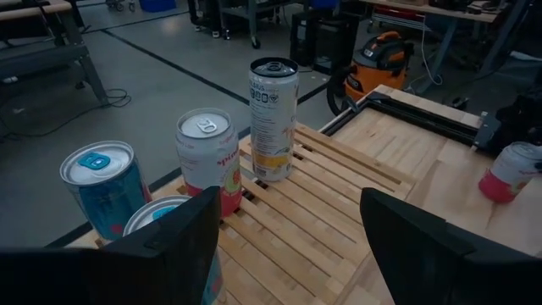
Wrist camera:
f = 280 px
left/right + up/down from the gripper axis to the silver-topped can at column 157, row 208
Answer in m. left 0.086 m, then down 0.039 m
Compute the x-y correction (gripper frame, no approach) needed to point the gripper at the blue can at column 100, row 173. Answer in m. left 0.139 m, then down 0.026 m
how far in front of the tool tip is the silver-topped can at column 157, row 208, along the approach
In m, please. ~0.060 m
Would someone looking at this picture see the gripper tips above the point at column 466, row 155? no
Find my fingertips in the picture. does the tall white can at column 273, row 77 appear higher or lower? higher
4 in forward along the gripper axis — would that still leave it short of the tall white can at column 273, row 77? yes
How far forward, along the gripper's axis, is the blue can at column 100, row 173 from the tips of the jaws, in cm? ~8.9 cm
